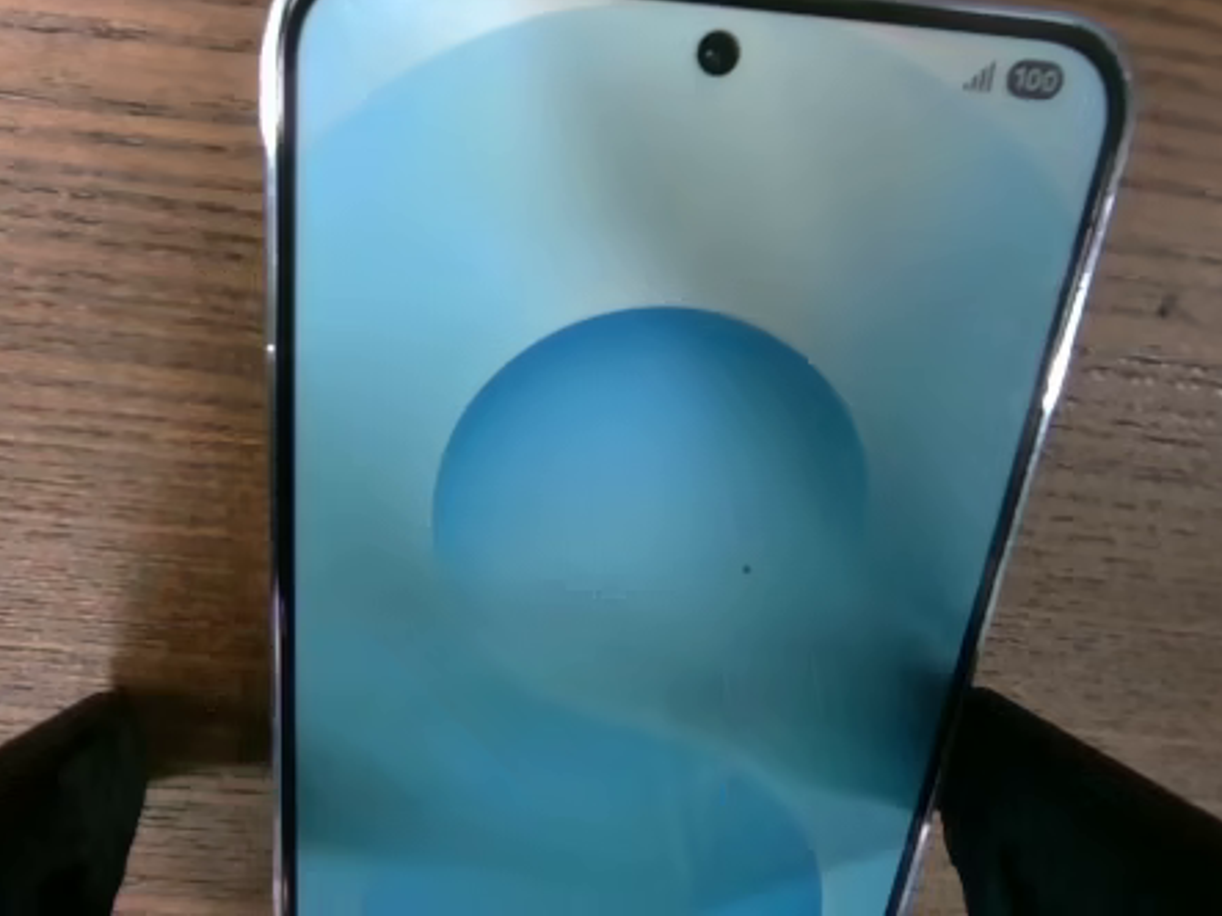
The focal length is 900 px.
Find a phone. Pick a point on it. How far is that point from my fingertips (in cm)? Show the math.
Where the fingertips would meet: pixel (536, 738), depth ≈ 9.5 cm
Phone: pixel (688, 213), depth ≈ 7.5 cm
Ahead = object depth - fingertip depth = 7.5 - 9.5 = -2.0 cm
Right of the fingertips ≈ 1.3 cm
Down from the fingertips ≈ -5.1 cm
Straight-line distance = √(ahead² + right² + down²) = √((-2.0)² + 1.3² + (-5.1)²) = 5.6 cm
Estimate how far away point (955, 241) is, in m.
0.077
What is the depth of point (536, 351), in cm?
7.8
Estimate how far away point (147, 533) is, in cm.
9.0
